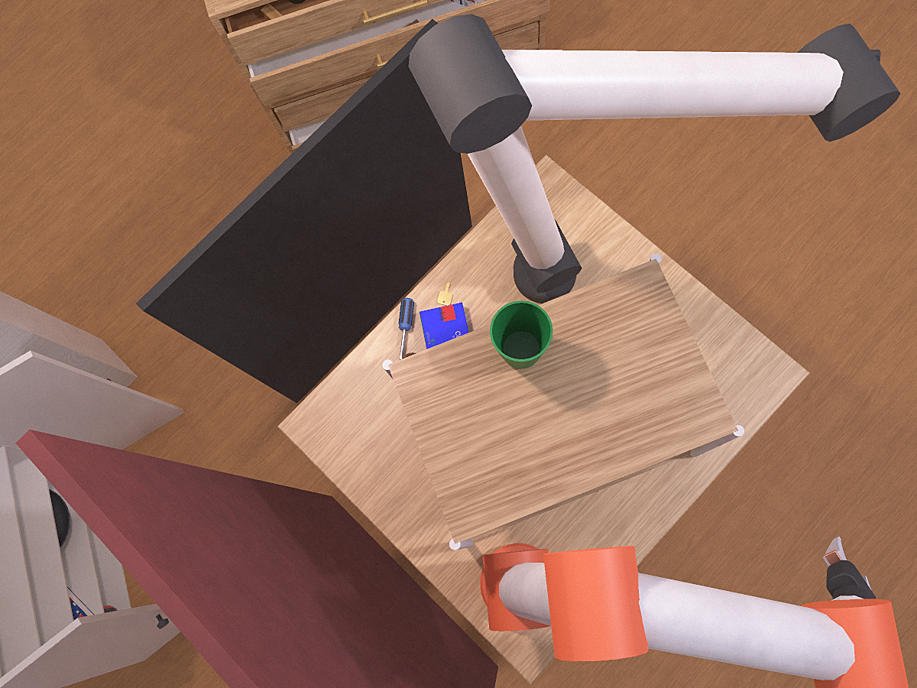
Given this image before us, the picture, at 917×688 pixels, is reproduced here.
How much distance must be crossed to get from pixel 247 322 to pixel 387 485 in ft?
1.738

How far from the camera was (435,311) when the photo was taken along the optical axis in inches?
57.17

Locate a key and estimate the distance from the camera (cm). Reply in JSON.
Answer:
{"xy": [445, 296], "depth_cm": 148.3}

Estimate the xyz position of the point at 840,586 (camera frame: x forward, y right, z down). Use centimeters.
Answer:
(106.9, 50.0, 31.7)

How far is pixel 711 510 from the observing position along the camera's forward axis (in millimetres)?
2182

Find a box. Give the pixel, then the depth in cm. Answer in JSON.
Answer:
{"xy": [443, 324], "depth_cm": 144.6}

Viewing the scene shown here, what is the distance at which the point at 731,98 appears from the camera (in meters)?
0.850

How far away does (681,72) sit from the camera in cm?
82.0

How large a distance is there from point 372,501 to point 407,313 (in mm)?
337

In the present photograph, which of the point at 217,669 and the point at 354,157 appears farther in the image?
the point at 354,157

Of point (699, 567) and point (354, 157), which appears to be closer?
point (354, 157)

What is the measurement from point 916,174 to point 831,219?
0.284m

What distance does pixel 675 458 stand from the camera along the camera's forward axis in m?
1.383

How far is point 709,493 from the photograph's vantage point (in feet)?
7.193

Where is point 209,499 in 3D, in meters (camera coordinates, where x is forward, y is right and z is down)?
(1.219, -0.371, 0.232)

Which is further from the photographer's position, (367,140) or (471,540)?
(367,140)

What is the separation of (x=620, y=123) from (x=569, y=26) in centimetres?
36.6

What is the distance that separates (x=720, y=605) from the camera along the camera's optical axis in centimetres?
87.4

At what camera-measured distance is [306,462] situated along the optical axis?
2.294 metres
